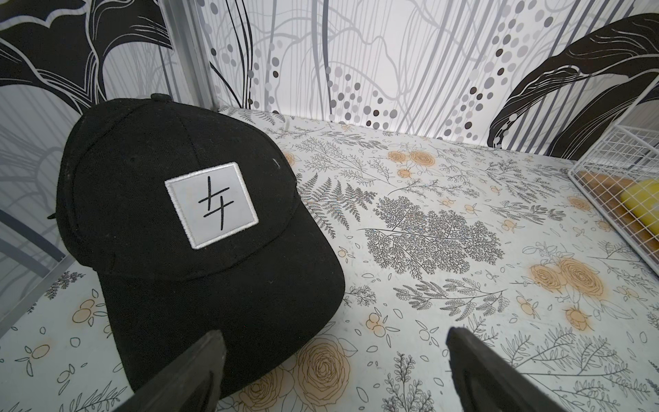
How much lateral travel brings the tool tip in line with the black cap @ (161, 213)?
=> 12 centimetres to the left
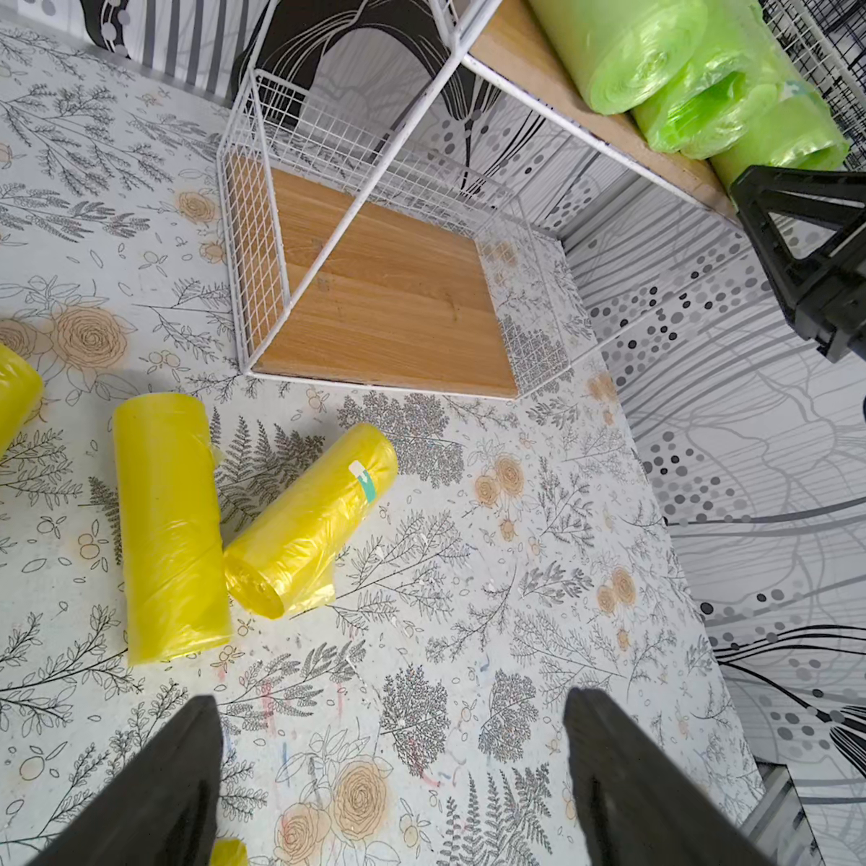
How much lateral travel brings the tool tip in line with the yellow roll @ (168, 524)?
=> 11 centimetres to the left
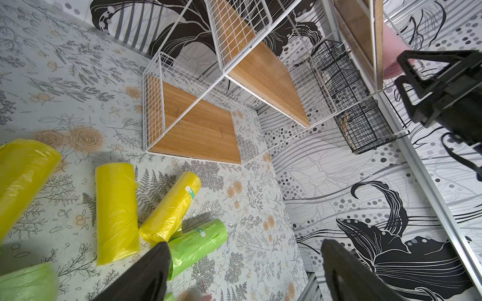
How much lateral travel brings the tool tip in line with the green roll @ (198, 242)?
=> 8 centimetres to the left
